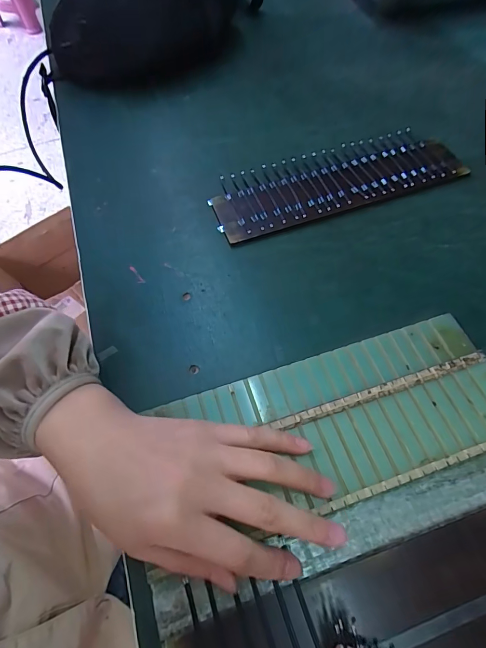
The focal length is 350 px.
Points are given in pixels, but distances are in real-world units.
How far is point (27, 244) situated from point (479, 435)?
1.172 meters

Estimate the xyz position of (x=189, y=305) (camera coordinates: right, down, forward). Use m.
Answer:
(-0.046, -0.016, 0.306)

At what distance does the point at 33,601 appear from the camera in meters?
0.256

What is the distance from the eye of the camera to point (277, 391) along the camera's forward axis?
263mm

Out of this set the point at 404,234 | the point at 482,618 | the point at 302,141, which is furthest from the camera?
the point at 302,141

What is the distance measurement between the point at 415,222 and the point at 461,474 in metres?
0.230

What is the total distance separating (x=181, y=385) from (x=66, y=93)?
45.3cm

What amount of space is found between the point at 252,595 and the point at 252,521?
54 millimetres

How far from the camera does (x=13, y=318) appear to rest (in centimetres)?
25.0

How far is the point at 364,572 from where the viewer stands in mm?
208

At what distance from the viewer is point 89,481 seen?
7.79 inches

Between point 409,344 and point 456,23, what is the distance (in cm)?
55.2

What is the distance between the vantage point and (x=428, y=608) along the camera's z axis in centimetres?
19.8

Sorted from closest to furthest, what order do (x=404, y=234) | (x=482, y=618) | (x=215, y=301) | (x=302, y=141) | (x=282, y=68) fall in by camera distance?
(x=482, y=618), (x=215, y=301), (x=404, y=234), (x=302, y=141), (x=282, y=68)

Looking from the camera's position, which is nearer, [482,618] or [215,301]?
[482,618]

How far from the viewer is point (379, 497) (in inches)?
8.92

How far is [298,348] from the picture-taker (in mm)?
280

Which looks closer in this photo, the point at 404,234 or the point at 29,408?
the point at 29,408

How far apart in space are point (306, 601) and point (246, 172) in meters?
0.366

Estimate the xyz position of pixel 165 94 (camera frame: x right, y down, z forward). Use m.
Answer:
(-0.099, -0.295, 0.455)

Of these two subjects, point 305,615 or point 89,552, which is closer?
point 305,615

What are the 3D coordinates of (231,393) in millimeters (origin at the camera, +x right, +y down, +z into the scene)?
(-9, 52, 264)

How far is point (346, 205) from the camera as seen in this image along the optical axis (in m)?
0.351
